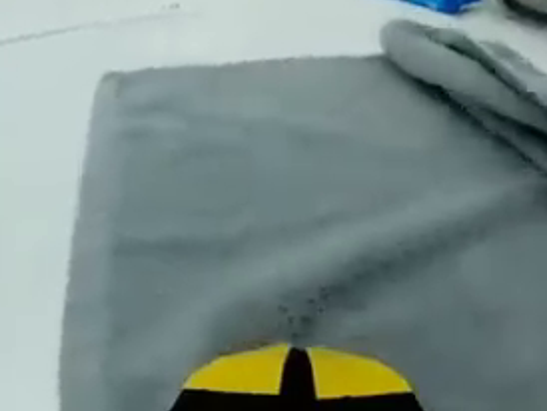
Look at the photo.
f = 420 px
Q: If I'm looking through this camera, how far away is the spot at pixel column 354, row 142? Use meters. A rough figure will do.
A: Roughly 0.21 meters from the viewpoint.
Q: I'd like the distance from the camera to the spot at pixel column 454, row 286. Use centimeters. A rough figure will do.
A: I'd estimate 14 centimeters.
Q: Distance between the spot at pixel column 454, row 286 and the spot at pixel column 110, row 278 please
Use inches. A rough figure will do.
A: Roughly 5 inches in a straight line.
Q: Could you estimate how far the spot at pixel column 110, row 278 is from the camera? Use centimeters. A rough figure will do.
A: The spot at pixel column 110, row 278 sits about 14 centimeters away.
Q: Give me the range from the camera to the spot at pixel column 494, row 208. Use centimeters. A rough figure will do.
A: Its depth is about 17 centimeters.
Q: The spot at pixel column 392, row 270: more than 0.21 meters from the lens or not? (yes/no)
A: no
